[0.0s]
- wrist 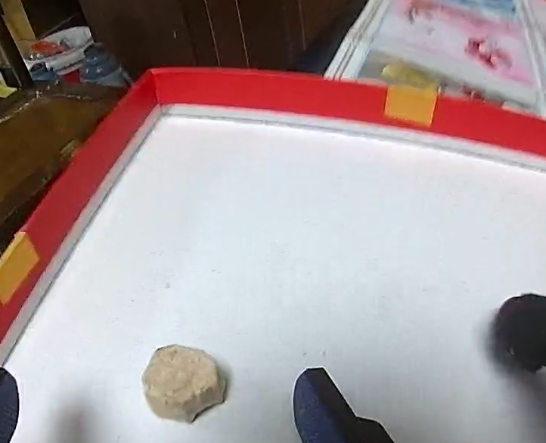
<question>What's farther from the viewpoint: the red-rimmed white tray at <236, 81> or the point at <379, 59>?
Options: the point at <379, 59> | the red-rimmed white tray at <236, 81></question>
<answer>the point at <379, 59></answer>
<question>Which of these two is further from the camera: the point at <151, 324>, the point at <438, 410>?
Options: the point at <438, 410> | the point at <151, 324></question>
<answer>the point at <151, 324></answer>
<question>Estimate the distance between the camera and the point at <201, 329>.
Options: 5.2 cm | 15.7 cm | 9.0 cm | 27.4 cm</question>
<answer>15.7 cm</answer>
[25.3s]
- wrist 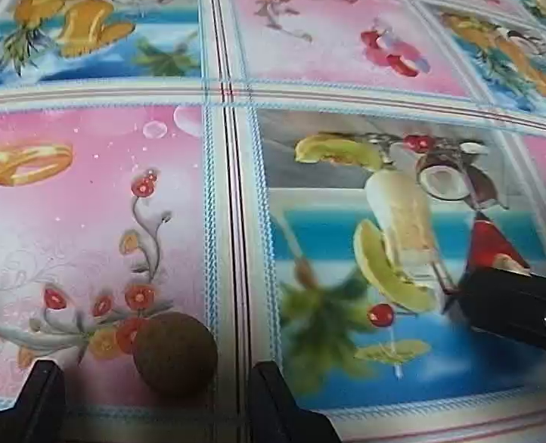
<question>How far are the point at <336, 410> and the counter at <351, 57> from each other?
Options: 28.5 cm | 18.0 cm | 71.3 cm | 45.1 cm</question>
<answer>18.0 cm</answer>
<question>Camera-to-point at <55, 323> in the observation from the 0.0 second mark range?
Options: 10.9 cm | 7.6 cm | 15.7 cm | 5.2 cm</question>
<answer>15.7 cm</answer>
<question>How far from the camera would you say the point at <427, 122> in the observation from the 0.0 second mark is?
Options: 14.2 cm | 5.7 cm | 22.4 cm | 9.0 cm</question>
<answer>22.4 cm</answer>
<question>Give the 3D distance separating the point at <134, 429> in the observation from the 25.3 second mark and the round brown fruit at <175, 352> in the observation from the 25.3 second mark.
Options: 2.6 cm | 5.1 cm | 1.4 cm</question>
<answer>2.6 cm</answer>
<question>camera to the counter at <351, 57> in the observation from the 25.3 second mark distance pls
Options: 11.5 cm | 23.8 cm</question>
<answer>23.8 cm</answer>
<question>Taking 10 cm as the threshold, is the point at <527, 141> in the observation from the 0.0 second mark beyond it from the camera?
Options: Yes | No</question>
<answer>Yes</answer>
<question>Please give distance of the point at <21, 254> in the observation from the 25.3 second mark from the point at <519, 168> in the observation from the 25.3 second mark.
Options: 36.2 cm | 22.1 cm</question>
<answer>22.1 cm</answer>
